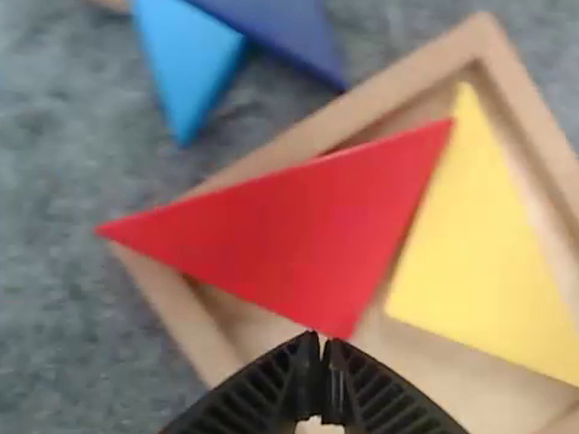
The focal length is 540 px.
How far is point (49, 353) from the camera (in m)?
0.145
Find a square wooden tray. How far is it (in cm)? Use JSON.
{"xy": [537, 422], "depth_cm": 16.5}
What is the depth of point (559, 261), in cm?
16.5
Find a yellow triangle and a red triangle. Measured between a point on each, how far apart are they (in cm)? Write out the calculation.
Yellow triangle: pixel (475, 283), depth ≈ 15.3 cm
Red triangle: pixel (299, 240), depth ≈ 14.2 cm
Gap across the image ≈ 4.9 cm
Depth gap = 15.3 − 14.2 = 1.1 cm
Total distance = √(gap across the image² + depth gap²) = √(4.9² + 1.1²) = 5.0 cm
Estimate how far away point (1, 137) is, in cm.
14.2
